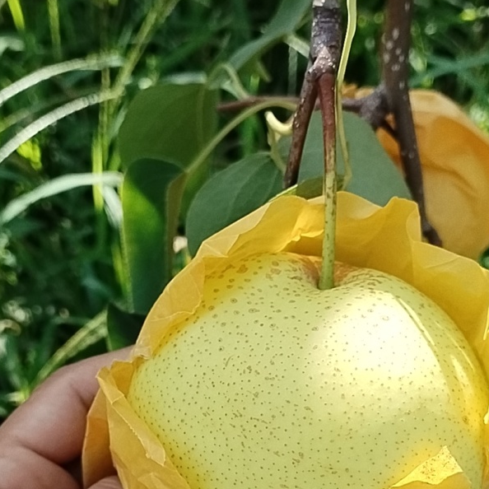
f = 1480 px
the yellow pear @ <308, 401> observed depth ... 378 millimeters
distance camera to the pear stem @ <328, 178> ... 388 millimeters
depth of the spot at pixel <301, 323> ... 388 millimeters
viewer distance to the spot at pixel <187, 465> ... 394 millimeters
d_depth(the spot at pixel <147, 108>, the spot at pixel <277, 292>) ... 106 millimeters
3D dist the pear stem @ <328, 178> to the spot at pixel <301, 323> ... 39 millimeters
